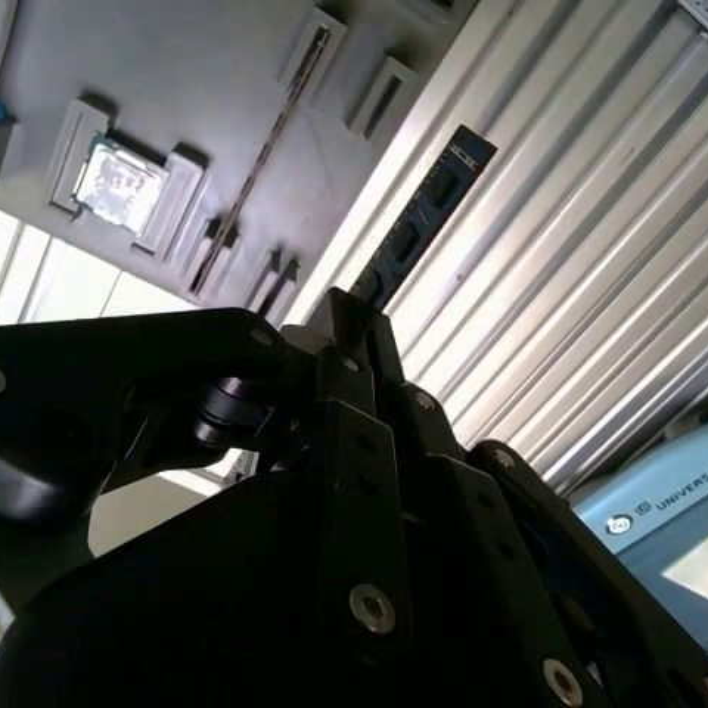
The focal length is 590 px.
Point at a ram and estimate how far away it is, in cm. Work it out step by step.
Pixel: (425, 213)
Edges: (364, 298), (478, 137)
Span in pixels = √((478 - 364)² + (298 - 137)²) = 197 px
Physical span ≈ 4.8 cm
Depth = focal length × physical span / span in pixels = 590 × 4.8 / 197 = 14.4 cm
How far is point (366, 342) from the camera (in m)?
0.14
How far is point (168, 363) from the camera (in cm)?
9.2
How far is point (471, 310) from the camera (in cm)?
33.0
